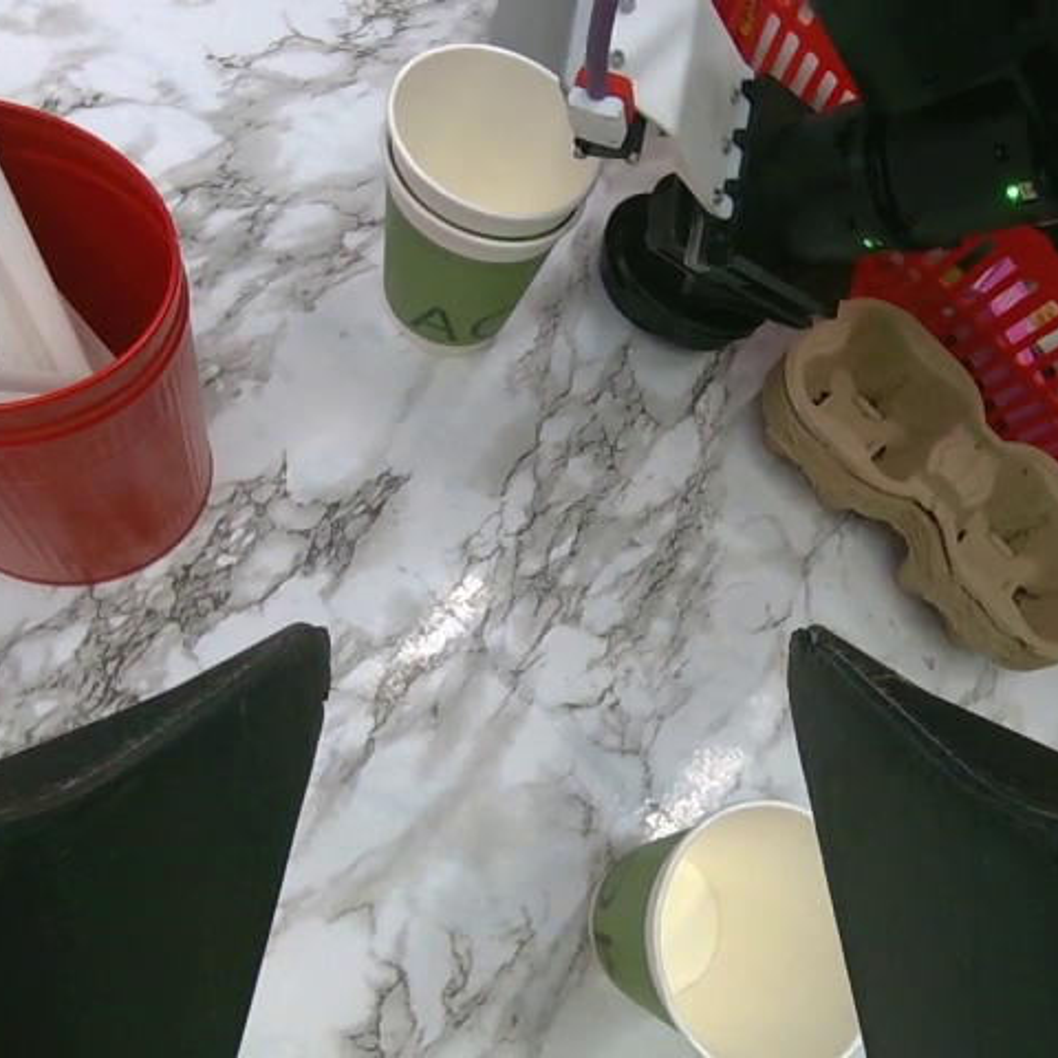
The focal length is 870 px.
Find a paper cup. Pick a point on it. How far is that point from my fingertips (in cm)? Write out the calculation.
Where the fingertips would meet: at (555, 648), depth ≈ 14.9 cm
Paper cup: at (477, 115), depth ≈ 35.5 cm
Forward = object depth - fingertip depth = 35.5 - 14.9 = 20.6 cm
Right of the fingertips ≈ -4.1 cm
Down from the fingertips ≈ -19.4 cm
Total distance = √(forward² + right² + down²) = √(20.6² + (-4.1)² + (-19.4)²) = 28.6 cm
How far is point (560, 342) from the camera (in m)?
0.475
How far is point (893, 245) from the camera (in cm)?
31.4
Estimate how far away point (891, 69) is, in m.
0.251
